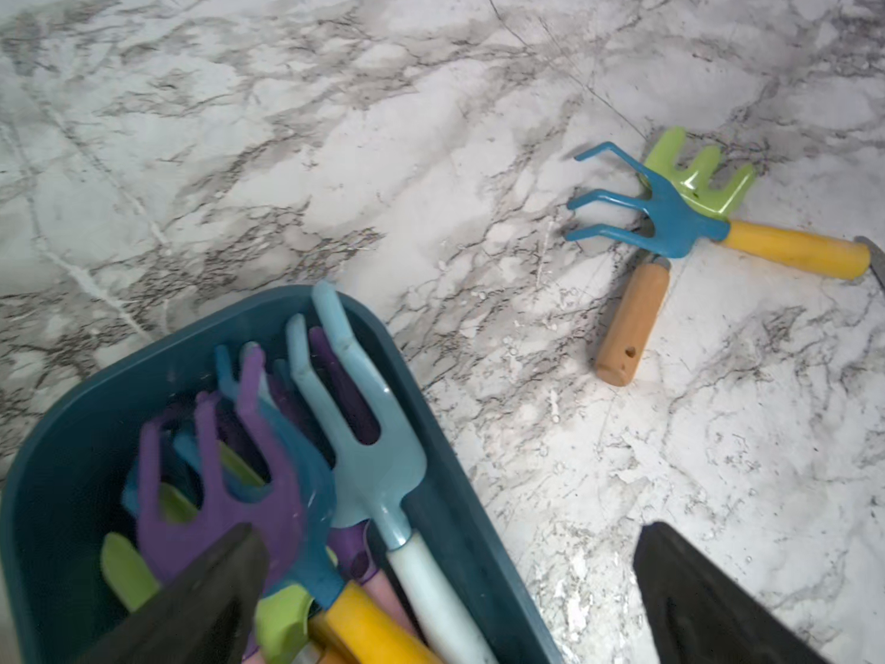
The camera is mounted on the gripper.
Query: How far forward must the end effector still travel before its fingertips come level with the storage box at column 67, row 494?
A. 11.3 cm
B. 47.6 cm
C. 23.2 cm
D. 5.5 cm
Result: D
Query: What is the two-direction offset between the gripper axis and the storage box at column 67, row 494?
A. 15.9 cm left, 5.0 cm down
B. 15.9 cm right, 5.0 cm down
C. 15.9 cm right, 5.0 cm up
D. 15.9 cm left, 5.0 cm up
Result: A
